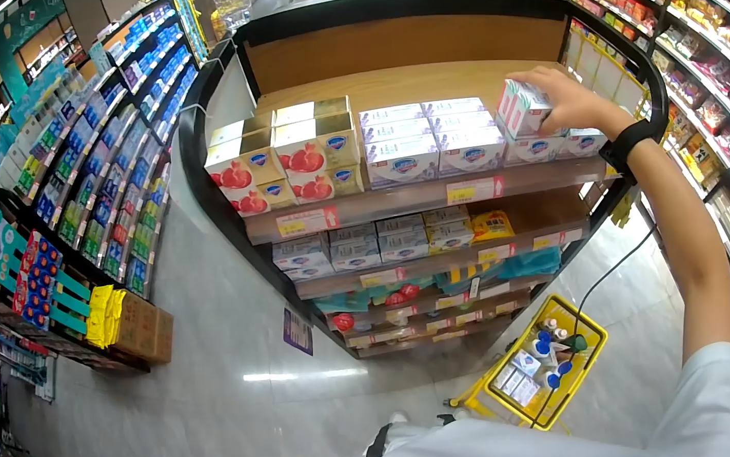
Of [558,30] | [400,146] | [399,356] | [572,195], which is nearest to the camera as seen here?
[400,146]

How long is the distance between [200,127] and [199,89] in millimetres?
58

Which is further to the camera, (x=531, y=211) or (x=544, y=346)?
(x=544, y=346)

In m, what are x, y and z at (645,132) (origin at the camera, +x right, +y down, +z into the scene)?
(0.305, -0.111, 0.233)

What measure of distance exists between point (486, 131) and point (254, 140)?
1.038 ft

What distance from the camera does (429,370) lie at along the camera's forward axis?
4.383 feet

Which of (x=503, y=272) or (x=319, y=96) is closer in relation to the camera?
(x=319, y=96)

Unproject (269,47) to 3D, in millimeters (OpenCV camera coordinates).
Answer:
(-206, -365, 547)

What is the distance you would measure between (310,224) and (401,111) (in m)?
0.22

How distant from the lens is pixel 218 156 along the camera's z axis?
367 millimetres

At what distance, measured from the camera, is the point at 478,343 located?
1.35m

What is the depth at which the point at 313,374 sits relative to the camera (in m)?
1.38

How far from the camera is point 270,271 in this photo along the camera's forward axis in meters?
0.58

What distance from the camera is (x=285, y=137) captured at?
1.196ft

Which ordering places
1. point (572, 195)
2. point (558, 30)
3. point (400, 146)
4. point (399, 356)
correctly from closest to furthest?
1. point (400, 146)
2. point (558, 30)
3. point (572, 195)
4. point (399, 356)

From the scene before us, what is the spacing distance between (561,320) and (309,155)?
3.399 ft

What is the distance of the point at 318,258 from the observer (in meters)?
0.58

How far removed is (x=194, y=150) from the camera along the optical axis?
0.35m

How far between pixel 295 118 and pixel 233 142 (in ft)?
0.29

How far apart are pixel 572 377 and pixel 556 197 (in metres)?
0.62

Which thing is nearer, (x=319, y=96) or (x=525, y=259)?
(x=319, y=96)

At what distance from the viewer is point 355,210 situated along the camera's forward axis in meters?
0.47

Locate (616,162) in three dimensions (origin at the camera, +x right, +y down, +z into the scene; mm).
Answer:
(312, -85, 295)
